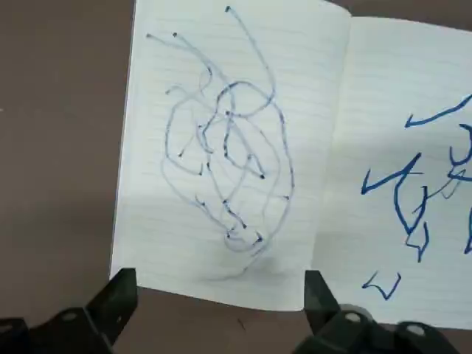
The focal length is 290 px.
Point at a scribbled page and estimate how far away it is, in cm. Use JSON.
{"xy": [394, 256], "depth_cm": 19.7}
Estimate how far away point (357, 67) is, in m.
0.182
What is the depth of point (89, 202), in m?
0.208
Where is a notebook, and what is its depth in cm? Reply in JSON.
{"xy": [297, 130], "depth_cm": 18.8}
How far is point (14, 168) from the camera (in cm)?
20.8
